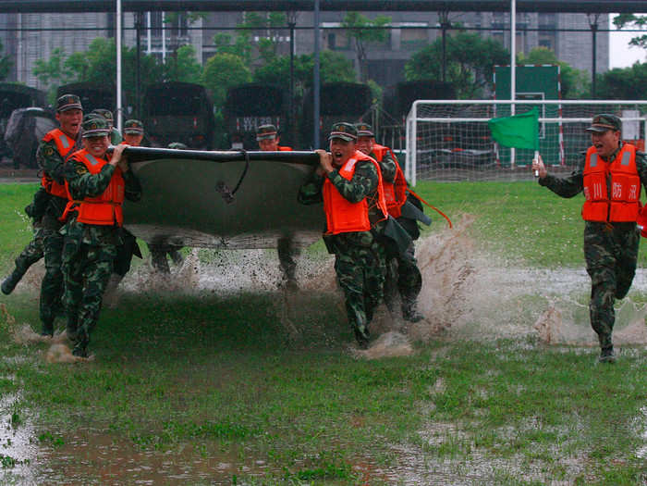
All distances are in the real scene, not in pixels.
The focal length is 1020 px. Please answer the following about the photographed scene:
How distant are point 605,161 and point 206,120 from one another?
78.5 ft

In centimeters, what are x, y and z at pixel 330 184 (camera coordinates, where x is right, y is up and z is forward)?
(5, 43, 746)

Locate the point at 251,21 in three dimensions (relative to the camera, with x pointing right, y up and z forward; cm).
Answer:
(-356, 1097, 5047)

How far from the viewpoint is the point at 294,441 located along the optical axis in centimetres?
512

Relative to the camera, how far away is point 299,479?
450 centimetres

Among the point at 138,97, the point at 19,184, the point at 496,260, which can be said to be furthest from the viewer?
the point at 138,97

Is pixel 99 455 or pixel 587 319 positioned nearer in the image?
pixel 99 455

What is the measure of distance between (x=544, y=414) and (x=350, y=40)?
237 feet

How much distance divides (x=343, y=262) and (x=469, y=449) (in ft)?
8.90

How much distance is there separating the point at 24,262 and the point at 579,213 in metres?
11.0

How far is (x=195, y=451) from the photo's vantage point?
4.94 m

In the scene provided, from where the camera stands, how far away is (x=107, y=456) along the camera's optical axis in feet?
16.0

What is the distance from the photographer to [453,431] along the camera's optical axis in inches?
207

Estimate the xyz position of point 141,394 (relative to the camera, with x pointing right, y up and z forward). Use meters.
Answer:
(-1.10, -0.92, 6.17)

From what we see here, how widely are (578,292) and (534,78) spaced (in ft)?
77.4

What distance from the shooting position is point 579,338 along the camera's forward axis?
7973mm

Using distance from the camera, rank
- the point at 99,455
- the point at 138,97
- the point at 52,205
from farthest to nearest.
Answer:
the point at 138,97, the point at 52,205, the point at 99,455

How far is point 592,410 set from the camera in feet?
18.6

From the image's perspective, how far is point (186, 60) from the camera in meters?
48.5

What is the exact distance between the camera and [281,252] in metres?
10.4

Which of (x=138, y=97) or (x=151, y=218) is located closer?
(x=151, y=218)

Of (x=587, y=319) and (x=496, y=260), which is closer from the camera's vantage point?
(x=587, y=319)

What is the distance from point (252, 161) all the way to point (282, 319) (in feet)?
5.77
